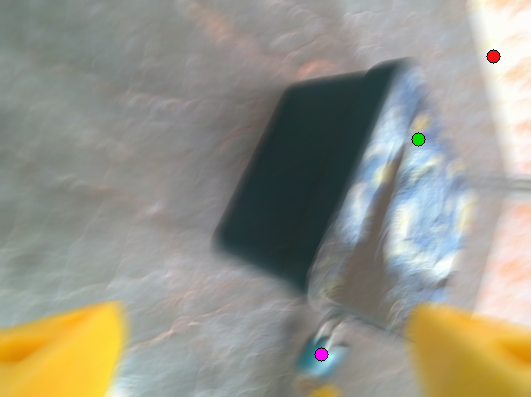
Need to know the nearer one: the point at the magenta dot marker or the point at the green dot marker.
the point at the green dot marker

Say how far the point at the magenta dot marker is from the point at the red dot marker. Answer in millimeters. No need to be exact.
515 mm

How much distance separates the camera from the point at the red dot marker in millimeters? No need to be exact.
490 mm

